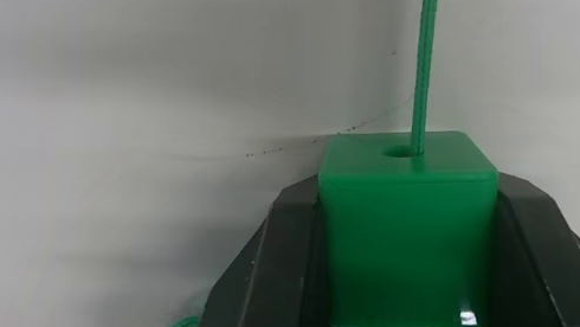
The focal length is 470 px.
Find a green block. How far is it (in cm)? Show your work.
Pixel: (407, 216)
Endpoints: (327, 230), (489, 230)
Size in the image = 489 - 327 = 162 px
True size ≈ 2.6 cm
Depth = focal length * true size / size in the image = 470 * 2.6 / 162 = 7.5 cm
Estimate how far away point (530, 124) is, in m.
0.096
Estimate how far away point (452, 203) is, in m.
0.074
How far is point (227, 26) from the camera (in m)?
0.090
